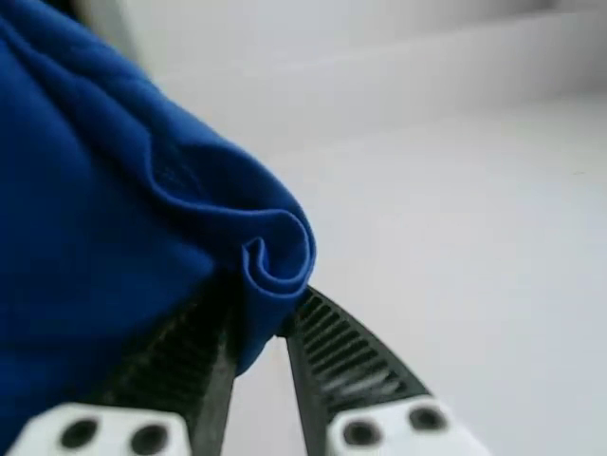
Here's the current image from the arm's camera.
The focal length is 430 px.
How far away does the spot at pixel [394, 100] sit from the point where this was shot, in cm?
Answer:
About 115.6 cm.
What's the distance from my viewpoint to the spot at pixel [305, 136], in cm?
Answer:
About 122.3 cm.
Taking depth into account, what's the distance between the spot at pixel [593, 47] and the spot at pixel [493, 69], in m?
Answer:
About 0.249 m.
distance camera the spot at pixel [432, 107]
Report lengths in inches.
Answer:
About 45.9 in.
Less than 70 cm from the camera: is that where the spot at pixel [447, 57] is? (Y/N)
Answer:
N.
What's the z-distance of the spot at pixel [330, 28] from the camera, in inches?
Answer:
About 43.4 in.
